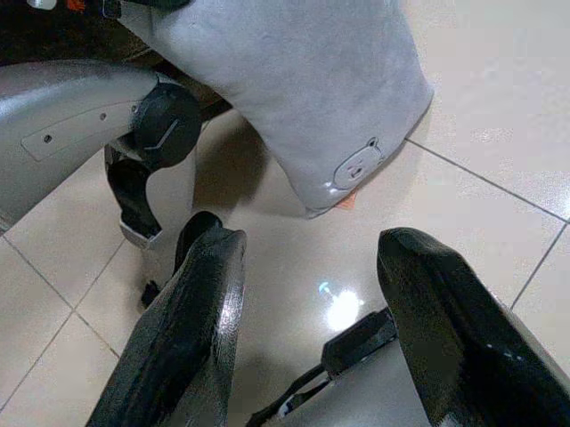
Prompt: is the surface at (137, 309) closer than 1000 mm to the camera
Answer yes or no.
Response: yes

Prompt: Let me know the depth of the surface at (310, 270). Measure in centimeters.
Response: 57 cm

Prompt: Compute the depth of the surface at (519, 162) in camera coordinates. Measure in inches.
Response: 21 in

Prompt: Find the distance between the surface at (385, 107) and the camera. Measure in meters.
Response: 0.46 m

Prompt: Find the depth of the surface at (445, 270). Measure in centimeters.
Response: 7 cm

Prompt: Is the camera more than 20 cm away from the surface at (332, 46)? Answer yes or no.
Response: yes

